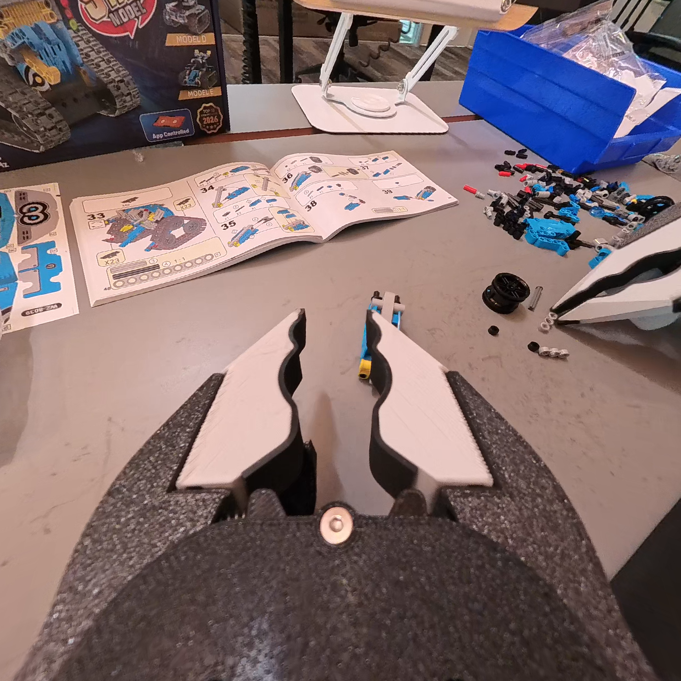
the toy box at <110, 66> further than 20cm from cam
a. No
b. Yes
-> b. Yes
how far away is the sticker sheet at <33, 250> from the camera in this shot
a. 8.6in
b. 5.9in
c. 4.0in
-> a. 8.6in
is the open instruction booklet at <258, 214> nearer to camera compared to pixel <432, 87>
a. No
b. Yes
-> b. Yes
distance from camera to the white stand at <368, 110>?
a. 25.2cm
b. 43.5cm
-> b. 43.5cm
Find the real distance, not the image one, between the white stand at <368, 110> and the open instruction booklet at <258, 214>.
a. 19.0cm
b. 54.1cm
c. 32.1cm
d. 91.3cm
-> c. 32.1cm
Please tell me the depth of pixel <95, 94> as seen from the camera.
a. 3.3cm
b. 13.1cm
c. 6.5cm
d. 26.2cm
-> d. 26.2cm
